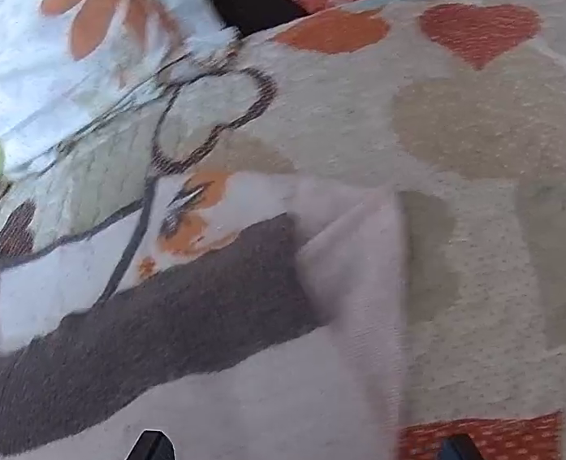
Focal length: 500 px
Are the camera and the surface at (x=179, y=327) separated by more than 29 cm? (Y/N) N
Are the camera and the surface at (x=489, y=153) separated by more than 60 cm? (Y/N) N
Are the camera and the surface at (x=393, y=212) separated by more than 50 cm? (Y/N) N
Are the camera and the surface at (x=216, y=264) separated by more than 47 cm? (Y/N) N
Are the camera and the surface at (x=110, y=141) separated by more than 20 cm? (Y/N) Y
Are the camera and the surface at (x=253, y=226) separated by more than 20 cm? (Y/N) Y
